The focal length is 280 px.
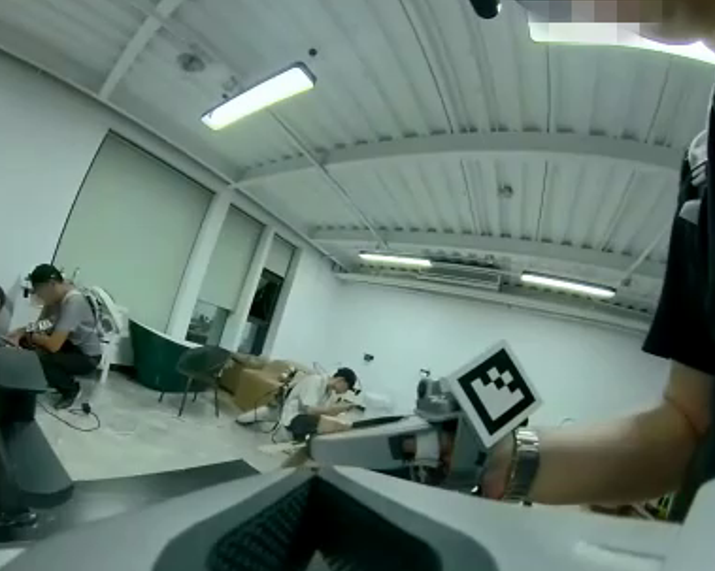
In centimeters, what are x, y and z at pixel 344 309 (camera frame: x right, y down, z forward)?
(-23.5, 44.7, 520.8)

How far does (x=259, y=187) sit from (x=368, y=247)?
1828mm

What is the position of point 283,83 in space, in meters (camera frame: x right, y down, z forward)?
(-0.429, -1.333, 1.657)

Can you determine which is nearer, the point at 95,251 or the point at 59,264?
the point at 59,264

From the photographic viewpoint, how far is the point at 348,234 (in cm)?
425.1

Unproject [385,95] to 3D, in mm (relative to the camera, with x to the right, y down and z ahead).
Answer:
(242, -1414, 1981)

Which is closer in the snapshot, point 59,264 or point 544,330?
point 59,264

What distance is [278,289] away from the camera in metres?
4.364

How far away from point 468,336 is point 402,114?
3358 millimetres

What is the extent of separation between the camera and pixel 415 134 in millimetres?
2306

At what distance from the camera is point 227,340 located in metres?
3.748

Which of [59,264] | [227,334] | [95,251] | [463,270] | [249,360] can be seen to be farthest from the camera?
[463,270]

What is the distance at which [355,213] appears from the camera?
12.665 ft

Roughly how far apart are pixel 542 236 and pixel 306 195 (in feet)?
9.401

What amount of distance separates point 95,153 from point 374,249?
12.405 ft

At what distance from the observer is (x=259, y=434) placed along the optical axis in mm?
2295

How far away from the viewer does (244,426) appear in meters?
2.345

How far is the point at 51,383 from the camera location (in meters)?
1.158

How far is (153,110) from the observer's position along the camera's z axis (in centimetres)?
235.0

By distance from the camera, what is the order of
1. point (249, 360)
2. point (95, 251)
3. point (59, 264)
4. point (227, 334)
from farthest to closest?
point (227, 334), point (249, 360), point (95, 251), point (59, 264)

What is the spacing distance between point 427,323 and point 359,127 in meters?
3.187

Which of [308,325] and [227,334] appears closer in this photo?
[227,334]

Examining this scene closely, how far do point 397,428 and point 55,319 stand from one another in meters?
2.255
